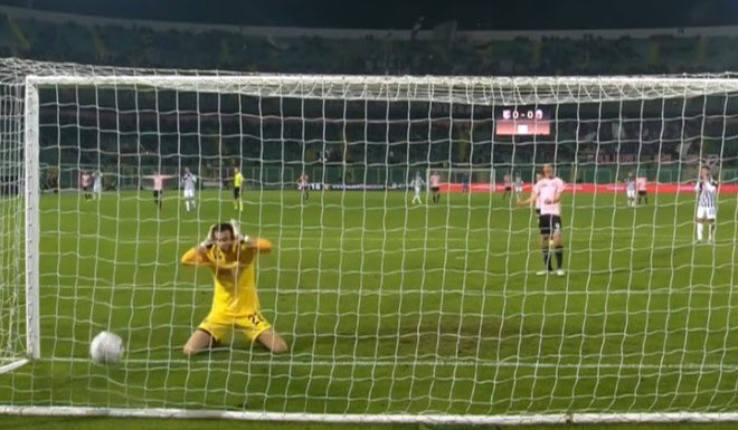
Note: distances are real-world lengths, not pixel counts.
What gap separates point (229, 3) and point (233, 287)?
61.7 m

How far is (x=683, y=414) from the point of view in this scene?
6.39 metres

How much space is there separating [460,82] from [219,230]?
2.54 metres

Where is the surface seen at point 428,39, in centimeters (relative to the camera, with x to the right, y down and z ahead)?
(454, -1334, 6806)

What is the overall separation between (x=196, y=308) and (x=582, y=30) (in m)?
62.5

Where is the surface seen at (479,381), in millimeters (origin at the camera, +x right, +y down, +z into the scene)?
(915, 1384, 7441)

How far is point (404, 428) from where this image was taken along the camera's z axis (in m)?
6.15

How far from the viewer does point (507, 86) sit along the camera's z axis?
7.62m

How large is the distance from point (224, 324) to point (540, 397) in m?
3.01

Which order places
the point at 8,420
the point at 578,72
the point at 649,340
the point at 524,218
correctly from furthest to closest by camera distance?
the point at 578,72 → the point at 524,218 → the point at 649,340 → the point at 8,420

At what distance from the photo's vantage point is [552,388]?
286 inches

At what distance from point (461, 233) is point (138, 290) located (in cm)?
1069

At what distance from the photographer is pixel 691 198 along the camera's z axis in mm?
33250

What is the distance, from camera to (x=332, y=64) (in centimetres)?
6481

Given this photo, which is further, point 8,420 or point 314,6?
point 314,6

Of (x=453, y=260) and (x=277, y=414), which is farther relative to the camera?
(x=453, y=260)

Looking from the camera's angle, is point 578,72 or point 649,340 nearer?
point 649,340

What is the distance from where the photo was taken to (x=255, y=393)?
6.97m

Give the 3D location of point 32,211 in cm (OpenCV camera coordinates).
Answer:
(-291, -3, 776)

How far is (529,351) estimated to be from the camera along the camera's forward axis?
8.59m

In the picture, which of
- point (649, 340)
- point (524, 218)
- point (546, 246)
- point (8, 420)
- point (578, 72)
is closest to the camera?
point (8, 420)

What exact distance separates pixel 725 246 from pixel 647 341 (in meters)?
10.9

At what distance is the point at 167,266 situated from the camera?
1534cm
